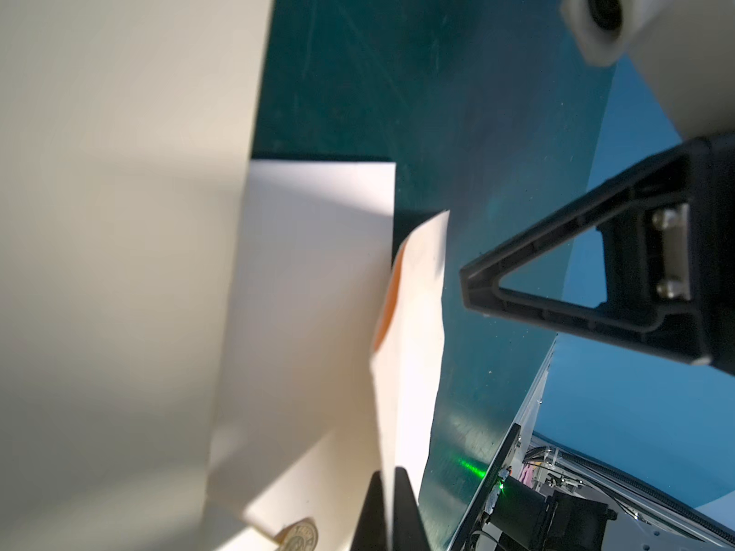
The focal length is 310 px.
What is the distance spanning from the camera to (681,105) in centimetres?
9.9

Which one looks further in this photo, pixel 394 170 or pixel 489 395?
pixel 489 395

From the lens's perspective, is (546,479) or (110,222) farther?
(546,479)

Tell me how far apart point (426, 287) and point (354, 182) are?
0.06 m

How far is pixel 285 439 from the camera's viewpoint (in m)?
0.09

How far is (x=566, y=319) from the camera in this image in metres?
0.12

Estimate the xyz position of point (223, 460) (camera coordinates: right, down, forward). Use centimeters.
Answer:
(-3.5, 4.2, 7.5)

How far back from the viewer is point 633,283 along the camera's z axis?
0.10 meters

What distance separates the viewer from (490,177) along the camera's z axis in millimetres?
153

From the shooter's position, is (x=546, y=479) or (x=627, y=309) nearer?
(x=627, y=309)

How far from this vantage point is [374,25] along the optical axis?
0.264 feet

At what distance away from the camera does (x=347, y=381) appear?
105 millimetres

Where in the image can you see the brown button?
(297, 536)

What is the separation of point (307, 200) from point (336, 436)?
0.08m

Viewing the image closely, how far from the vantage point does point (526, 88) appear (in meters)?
0.16

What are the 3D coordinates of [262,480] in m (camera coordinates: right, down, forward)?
(-0.029, 0.054, 0.086)

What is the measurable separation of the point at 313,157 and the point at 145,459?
69 mm

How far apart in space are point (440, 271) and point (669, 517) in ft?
2.54
